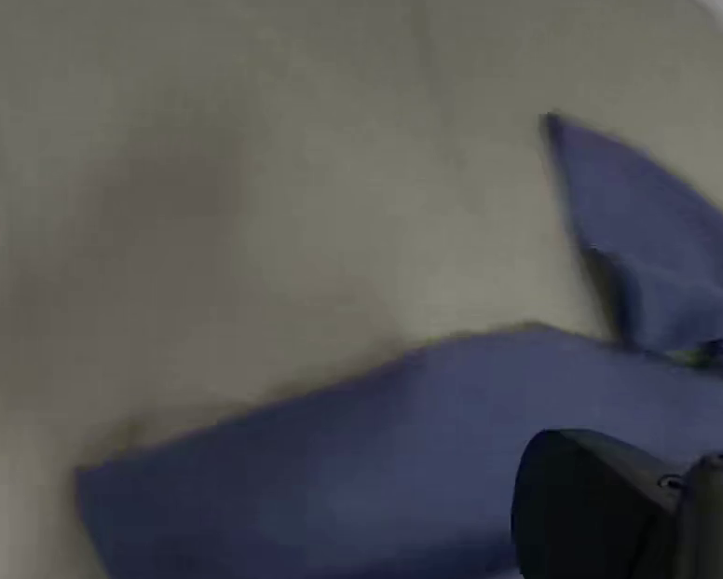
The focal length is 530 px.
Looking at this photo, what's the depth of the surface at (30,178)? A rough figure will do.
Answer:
6 in or so.
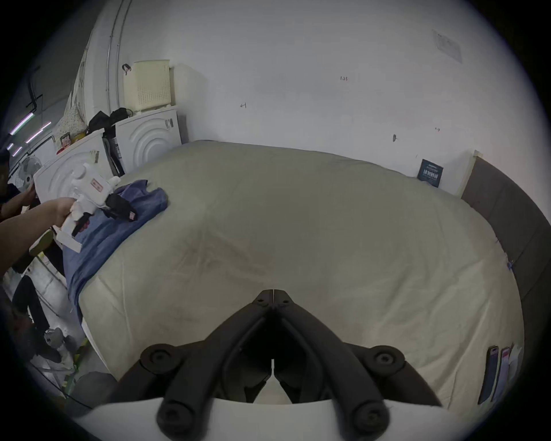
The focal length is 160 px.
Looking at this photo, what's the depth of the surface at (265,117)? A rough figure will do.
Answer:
36 in or so.
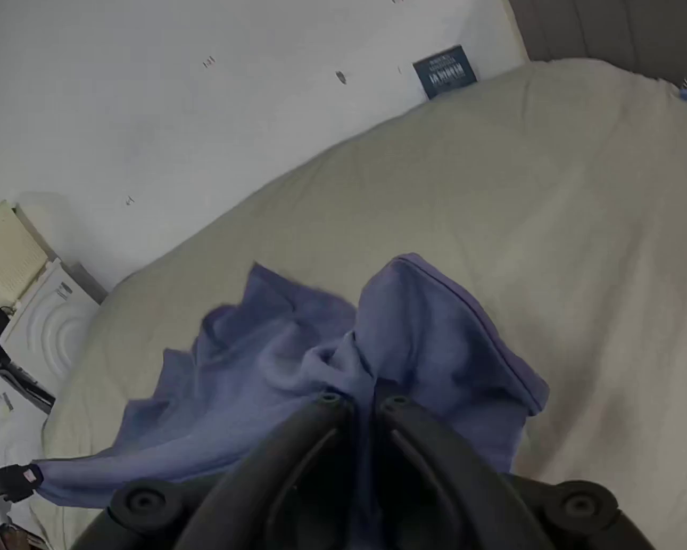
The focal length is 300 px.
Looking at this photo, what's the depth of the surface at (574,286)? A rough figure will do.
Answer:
8 in or so.
